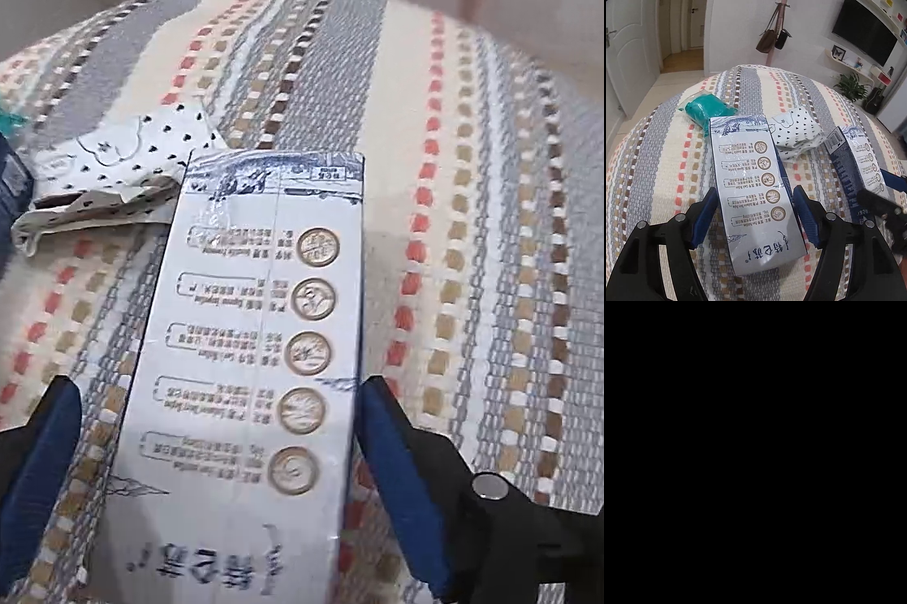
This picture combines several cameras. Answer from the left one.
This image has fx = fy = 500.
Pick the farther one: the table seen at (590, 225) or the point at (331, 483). The table seen at (590, 225), I'd say.
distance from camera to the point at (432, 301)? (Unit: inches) Roughly 6.6in.
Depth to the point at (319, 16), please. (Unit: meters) About 0.249m from the camera.
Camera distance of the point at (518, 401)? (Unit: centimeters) The camera is 15.0cm from the point at (518, 401).
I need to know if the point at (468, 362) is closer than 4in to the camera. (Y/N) N
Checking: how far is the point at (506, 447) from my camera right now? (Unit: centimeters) Maybe 14.4cm.
